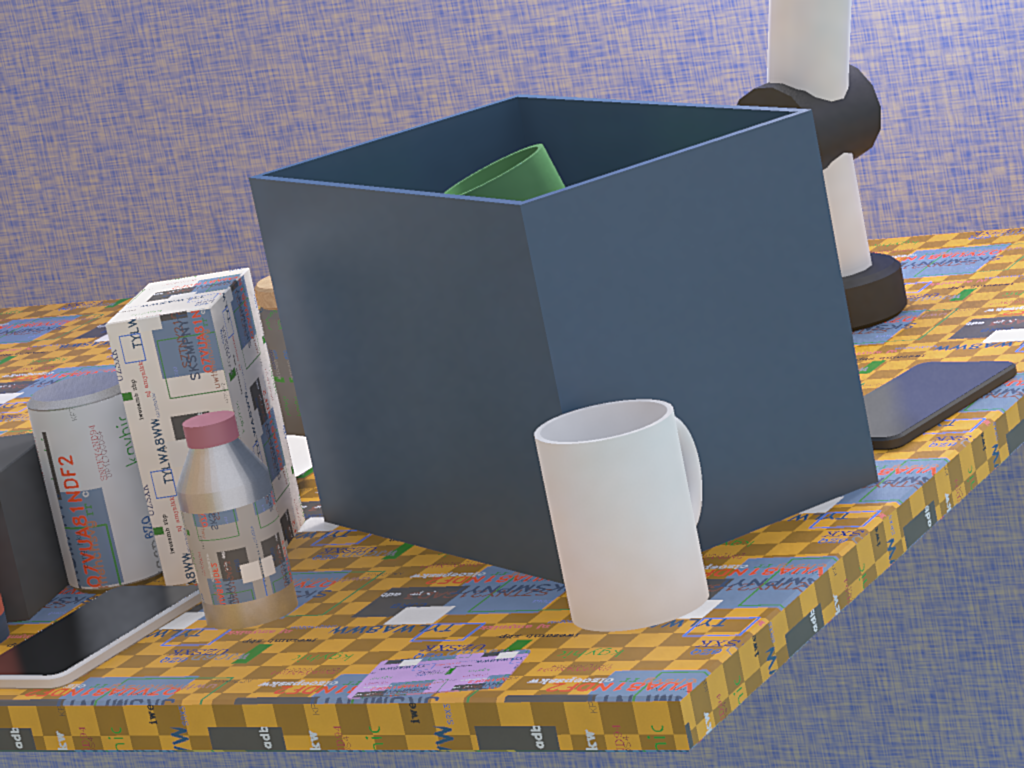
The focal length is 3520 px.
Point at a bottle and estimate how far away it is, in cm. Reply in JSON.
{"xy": [232, 527], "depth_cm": 197.7}
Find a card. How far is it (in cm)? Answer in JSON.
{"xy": [439, 674], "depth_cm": 184.0}
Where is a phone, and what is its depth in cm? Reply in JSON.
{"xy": [929, 398], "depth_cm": 214.2}
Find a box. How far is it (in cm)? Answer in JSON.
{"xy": [188, 376], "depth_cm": 206.4}
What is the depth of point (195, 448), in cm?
198.1
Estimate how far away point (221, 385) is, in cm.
206.2
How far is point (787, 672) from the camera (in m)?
2.782
